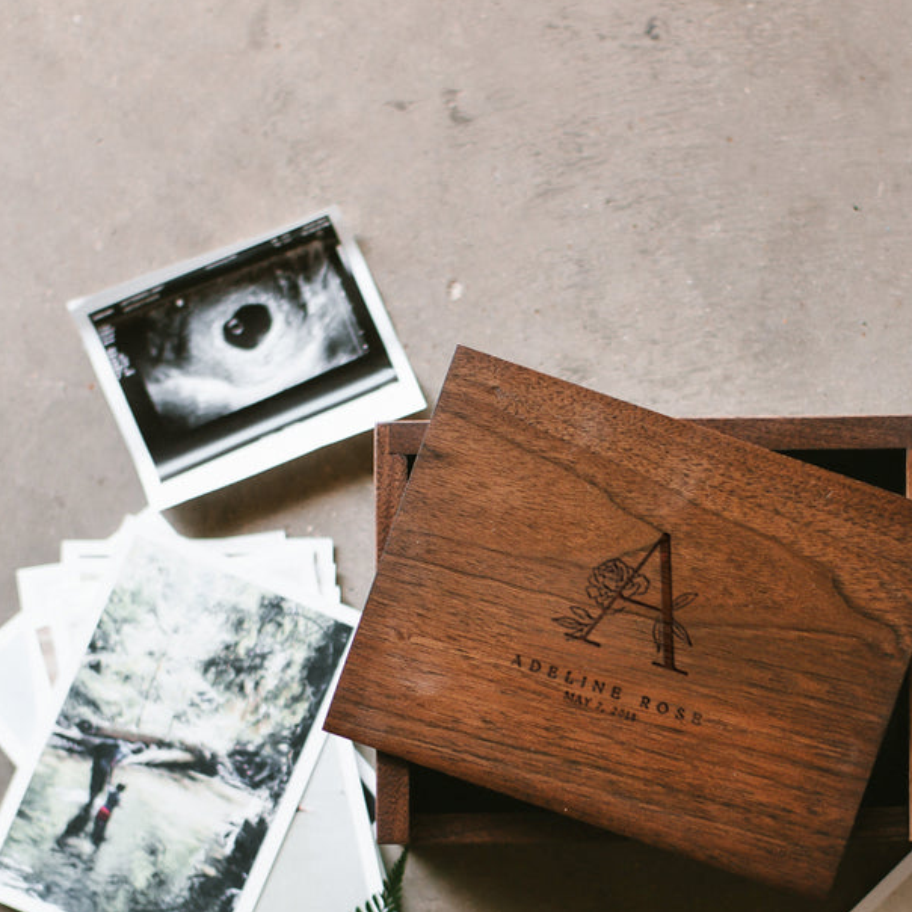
* **width across the ultrasound photo located at (x=246, y=358):** 11.4 centimetres
* **farther from camera (the ultrasound photo located at (x=246, y=358) vs the wooden keepsake box):** The ultrasound photo
* **width (the wooden keepsake box):** 17.4 centimetres
* **d(the ultrasound photo located at (x=246, y=358), the wooden keepsake box located at (x=639, y=621)):** 21.6 centimetres
